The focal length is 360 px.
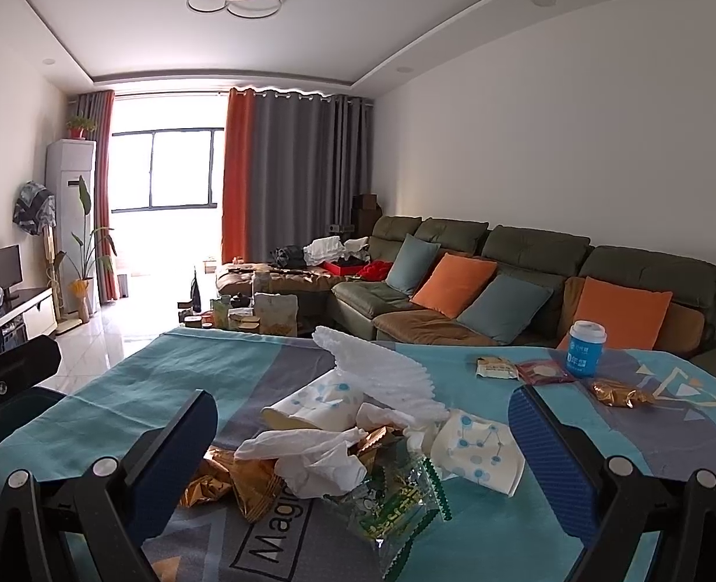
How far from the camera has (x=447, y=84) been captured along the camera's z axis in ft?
8.57

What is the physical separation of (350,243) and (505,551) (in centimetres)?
318.9

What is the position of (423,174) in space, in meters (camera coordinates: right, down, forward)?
(0.586, -1.041, 3.048)

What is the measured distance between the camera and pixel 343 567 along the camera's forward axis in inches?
6.82

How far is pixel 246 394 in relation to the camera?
0.38m

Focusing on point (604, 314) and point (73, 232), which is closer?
point (604, 314)

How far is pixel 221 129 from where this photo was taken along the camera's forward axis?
3733 mm

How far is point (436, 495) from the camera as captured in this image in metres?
0.21

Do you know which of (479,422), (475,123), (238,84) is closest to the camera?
(479,422)

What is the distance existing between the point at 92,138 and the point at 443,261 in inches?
141.81

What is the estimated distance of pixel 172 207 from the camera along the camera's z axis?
150.22 inches

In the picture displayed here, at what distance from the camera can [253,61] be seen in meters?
2.80

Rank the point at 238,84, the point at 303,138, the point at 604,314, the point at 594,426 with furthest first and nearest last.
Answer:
1. the point at 303,138
2. the point at 238,84
3. the point at 604,314
4. the point at 594,426

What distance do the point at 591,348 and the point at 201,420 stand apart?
50.5 cm

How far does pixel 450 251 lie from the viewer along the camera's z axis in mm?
2236

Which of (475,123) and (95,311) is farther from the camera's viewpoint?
(95,311)

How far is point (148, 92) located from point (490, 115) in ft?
11.29

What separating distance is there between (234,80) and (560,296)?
138.47 inches

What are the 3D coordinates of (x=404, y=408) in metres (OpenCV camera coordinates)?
(0.038, 0.098, 0.287)

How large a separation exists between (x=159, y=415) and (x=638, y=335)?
53.98 inches

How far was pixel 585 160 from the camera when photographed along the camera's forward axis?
1.55 meters

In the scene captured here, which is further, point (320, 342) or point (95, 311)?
point (95, 311)

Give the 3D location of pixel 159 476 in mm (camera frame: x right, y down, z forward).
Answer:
(-47, 44, 67)
